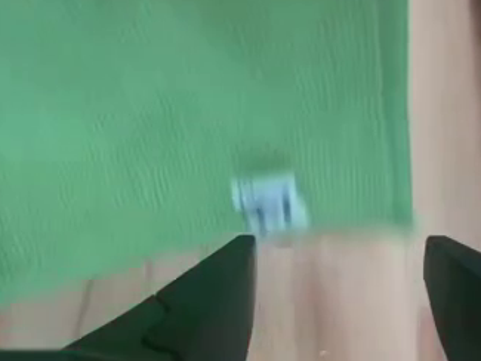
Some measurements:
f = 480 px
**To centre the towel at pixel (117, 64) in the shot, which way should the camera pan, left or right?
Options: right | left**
left

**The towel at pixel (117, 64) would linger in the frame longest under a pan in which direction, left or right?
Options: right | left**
left

